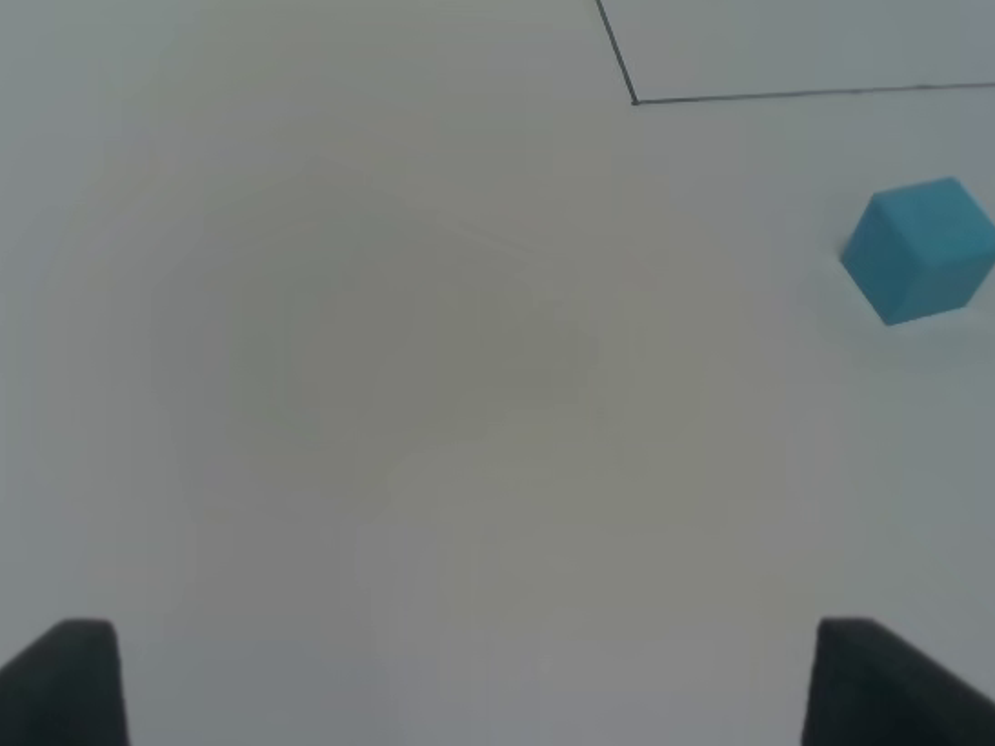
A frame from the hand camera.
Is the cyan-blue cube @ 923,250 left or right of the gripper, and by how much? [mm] Right: 185mm.
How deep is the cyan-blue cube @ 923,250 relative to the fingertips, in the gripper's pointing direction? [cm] 31.9cm.
